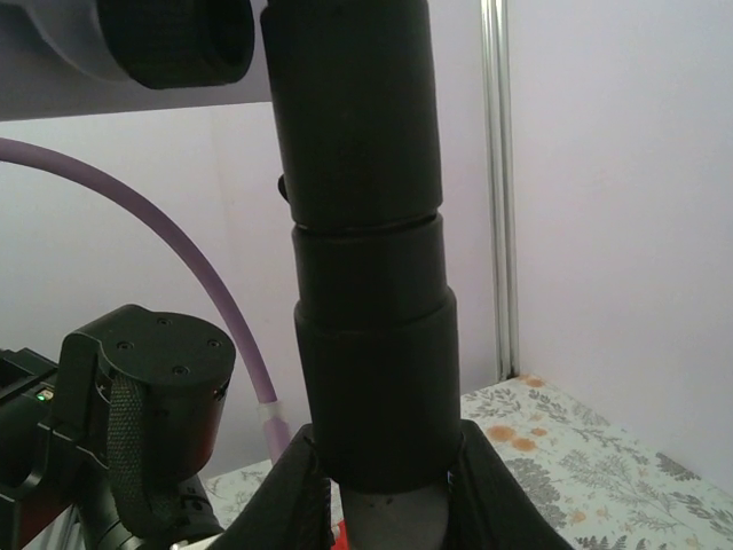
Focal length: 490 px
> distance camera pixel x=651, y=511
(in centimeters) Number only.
54.3
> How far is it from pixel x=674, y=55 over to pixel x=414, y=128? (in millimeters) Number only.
592
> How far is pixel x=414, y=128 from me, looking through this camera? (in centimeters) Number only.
6.7
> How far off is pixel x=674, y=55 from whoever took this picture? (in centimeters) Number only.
51.4
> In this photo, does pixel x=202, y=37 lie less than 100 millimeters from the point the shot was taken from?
yes
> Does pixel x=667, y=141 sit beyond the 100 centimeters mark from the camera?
no
